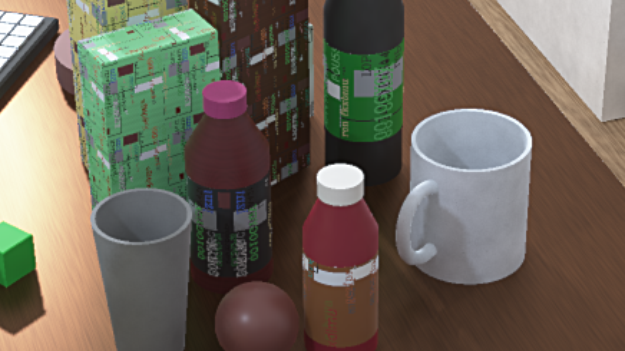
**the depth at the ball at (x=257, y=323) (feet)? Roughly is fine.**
Around 4 ft

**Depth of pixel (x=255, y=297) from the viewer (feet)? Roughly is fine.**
Around 4 ft

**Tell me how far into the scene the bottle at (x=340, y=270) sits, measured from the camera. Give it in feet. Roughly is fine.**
Around 4 ft

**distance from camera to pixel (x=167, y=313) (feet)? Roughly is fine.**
Around 4 ft

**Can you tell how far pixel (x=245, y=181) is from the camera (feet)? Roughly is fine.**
Around 4 ft

